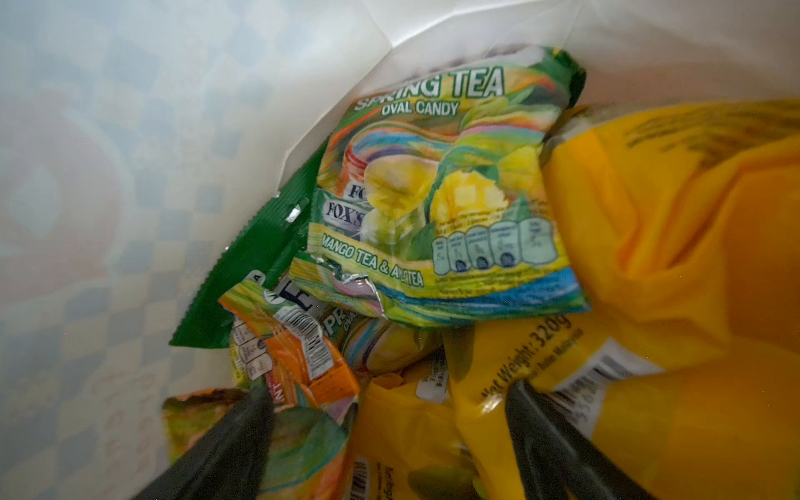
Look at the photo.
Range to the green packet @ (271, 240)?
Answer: 14.1 cm.
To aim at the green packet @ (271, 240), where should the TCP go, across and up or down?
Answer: Left 6.1 cm; up 2.5 cm.
